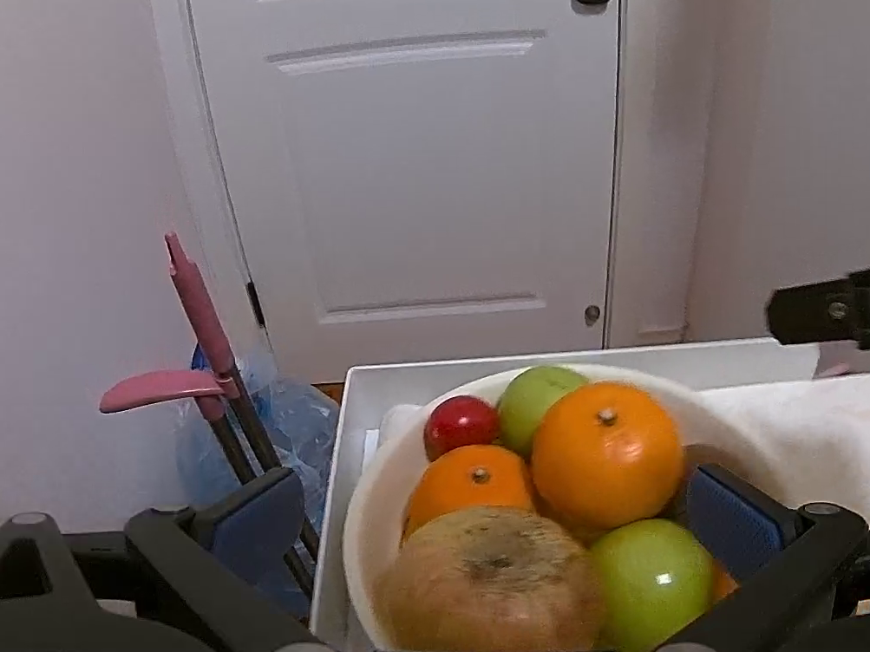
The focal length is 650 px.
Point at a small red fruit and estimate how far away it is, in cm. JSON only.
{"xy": [463, 425], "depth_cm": 29.4}
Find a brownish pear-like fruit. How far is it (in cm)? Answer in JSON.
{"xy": [497, 581], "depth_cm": 18.8}
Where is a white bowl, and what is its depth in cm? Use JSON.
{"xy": [711, 419], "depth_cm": 31.2}
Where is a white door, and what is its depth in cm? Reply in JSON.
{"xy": [417, 72], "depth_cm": 106.7}
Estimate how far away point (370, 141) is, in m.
1.137
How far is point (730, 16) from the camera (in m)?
0.997
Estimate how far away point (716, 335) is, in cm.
127.4
